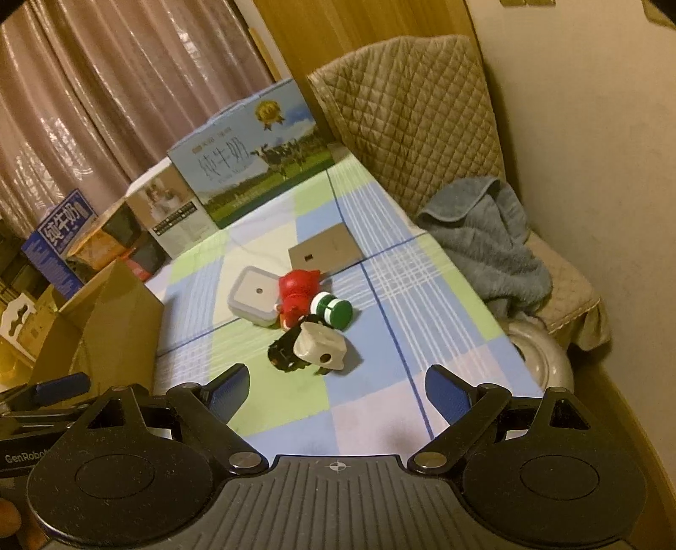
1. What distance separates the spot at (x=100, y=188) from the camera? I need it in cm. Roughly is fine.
Around 129 centimeters
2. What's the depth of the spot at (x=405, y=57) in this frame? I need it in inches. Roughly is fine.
Around 22 inches
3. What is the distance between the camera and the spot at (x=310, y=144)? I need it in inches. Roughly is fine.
Around 22 inches
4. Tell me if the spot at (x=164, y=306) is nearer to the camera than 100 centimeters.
Yes
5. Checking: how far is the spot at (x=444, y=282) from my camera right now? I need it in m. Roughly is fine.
Around 0.31 meters
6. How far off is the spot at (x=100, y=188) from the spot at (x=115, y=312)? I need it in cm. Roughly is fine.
Around 145 centimeters
